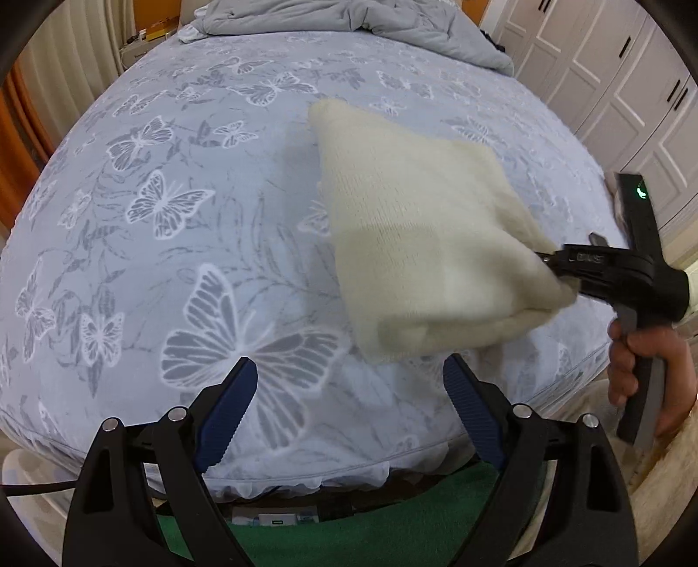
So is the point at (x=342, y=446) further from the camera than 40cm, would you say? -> no
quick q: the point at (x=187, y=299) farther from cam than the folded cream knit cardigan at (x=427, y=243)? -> yes
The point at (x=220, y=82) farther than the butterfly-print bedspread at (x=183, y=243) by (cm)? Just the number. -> 15.3
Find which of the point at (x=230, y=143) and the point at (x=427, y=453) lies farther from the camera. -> point at (x=230, y=143)
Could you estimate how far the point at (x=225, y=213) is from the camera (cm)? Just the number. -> 24.8
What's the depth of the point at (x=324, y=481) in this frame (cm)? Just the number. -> 17.7
